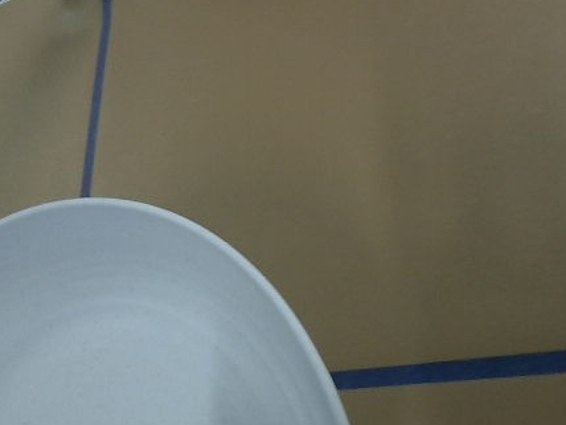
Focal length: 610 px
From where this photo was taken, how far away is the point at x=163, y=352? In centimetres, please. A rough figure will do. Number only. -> 20
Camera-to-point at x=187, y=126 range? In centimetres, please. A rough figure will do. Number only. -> 44
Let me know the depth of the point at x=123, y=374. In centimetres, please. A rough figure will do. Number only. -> 20
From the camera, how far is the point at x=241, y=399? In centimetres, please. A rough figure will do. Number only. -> 18
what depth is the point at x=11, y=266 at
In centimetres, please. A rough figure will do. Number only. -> 21
